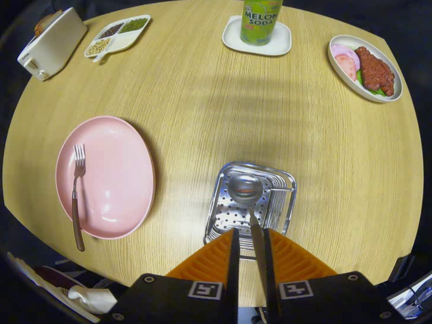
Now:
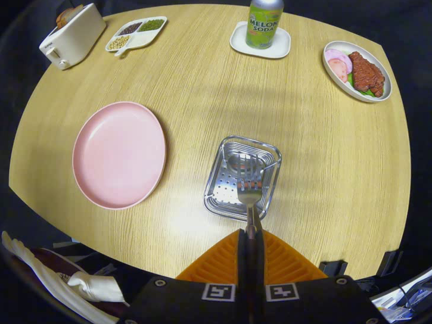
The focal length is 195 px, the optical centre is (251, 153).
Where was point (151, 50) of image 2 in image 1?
[133, 53]
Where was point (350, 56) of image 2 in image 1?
[357, 51]
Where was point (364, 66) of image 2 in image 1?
[373, 62]
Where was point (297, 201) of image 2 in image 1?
[310, 219]
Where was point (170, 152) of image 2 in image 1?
[159, 172]
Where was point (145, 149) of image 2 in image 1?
[132, 170]
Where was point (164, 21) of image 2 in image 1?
[148, 20]
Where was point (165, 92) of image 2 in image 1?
[150, 100]
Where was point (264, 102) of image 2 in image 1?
[266, 108]
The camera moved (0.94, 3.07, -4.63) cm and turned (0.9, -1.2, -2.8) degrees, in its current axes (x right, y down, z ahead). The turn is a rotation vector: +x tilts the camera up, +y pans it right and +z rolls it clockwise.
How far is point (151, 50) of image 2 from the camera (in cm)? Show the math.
Match in image 1: (133, 53)
Lens distortion: too large to triangulate
Estimated depth ≈ 34.8 cm
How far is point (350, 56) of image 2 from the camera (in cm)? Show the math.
Match in image 1: (357, 51)
Lens distortion: too large to triangulate
Estimated depth ≈ 36.7 cm
